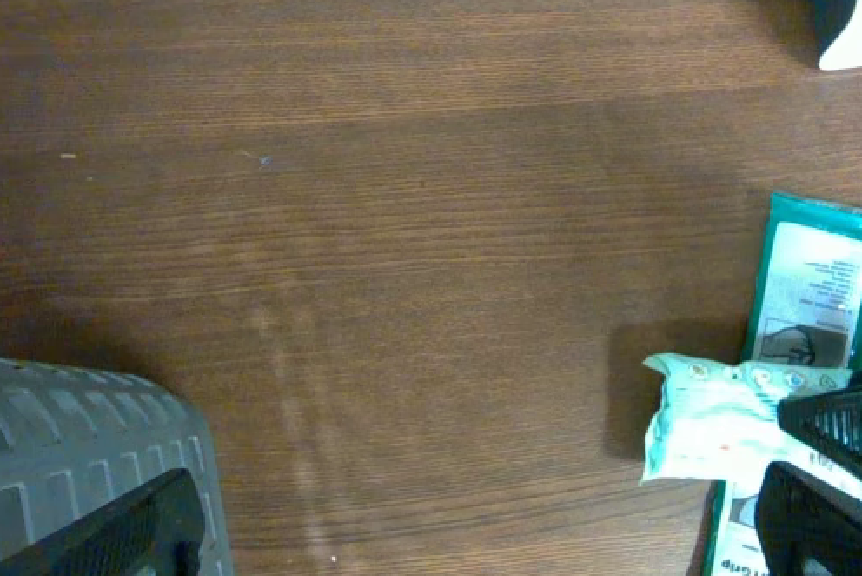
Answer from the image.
hand lateral shift for the green Knorr packet (mm; use signs: + is left) = -222
the green Knorr packet forward distance from tips along the tool axis (mm) = 241
